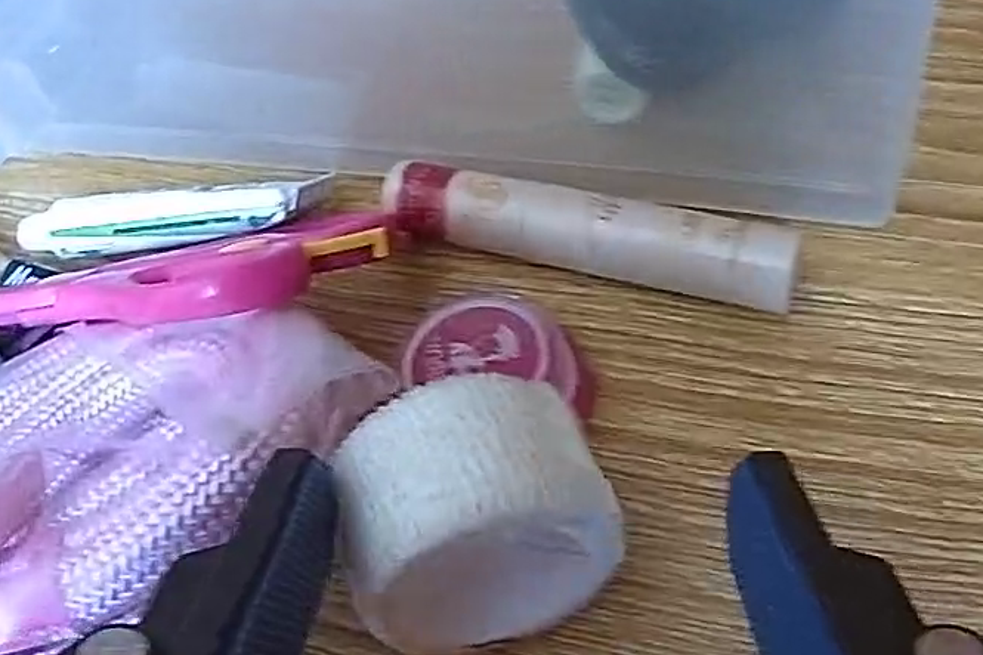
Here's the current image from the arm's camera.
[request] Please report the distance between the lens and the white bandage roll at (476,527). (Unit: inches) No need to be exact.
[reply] 4 in
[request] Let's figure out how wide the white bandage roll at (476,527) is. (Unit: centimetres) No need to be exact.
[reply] 4 cm
